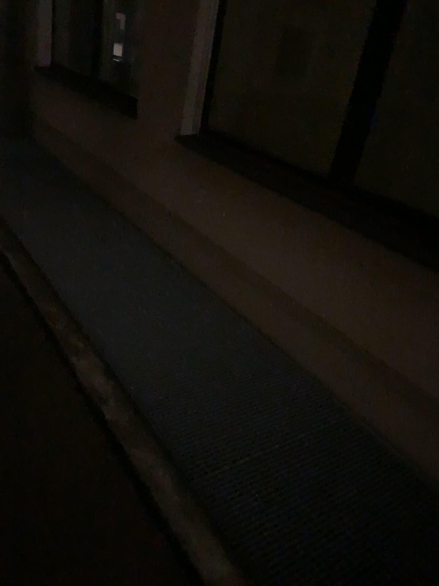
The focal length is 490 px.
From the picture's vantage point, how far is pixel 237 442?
1.96 m

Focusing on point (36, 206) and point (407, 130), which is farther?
point (36, 206)

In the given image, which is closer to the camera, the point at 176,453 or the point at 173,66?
the point at 176,453

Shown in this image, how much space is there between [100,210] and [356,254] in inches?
99.6

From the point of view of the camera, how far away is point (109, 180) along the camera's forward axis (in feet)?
14.2

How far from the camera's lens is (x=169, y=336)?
2555mm

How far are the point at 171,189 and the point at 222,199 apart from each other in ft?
2.03

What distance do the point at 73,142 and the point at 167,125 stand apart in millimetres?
1808

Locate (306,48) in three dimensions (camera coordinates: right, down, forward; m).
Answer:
(0.54, -1.47, 2.99)

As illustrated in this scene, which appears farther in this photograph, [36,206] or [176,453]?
[36,206]

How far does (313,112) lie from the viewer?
119 inches

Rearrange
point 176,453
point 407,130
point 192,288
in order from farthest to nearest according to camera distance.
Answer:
point 192,288 > point 407,130 > point 176,453

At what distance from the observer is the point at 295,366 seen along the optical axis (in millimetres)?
2535

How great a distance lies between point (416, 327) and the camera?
1.98 m

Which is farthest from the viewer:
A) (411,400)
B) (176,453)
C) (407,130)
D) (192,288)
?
(192,288)

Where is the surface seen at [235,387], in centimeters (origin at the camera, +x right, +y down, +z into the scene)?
(8, 47, 228)

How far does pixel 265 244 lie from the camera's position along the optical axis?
106 inches

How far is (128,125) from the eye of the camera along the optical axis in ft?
12.9

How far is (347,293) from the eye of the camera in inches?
89.0

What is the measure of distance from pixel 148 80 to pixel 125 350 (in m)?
2.08

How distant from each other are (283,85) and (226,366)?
192cm

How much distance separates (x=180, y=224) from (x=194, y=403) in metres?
1.62

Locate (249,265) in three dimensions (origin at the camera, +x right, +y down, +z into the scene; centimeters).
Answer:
(18, -12, 283)
